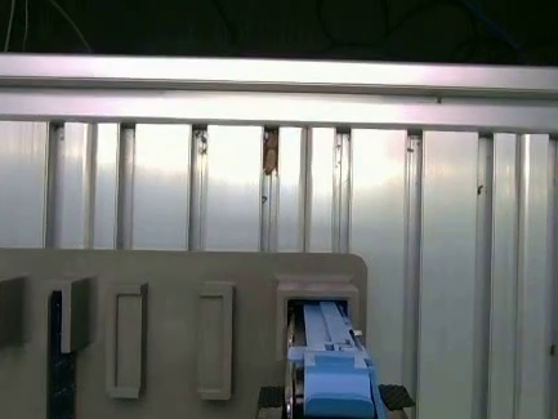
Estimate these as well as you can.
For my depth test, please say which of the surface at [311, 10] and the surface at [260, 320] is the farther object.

Of the surface at [311, 10] and the surface at [260, 320], the more distant from the viewpoint is the surface at [311, 10].

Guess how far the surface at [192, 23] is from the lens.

The estimated depth of the surface at [192, 23] from the camera is 44.6 in.

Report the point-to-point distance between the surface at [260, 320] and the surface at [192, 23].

Straight-line distance, the surface at [260, 320] to the surface at [192, 23]: 39.1 in.

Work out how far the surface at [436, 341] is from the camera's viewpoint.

The range from the camera to the surface at [436, 341] is 11.0 in.

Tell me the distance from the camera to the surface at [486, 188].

The camera's distance to the surface at [486, 188] comes out to 11.2 in.

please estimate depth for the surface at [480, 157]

The depth at the surface at [480, 157] is 11.2 in.

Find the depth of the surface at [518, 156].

The depth of the surface at [518, 156] is 11.1 in.

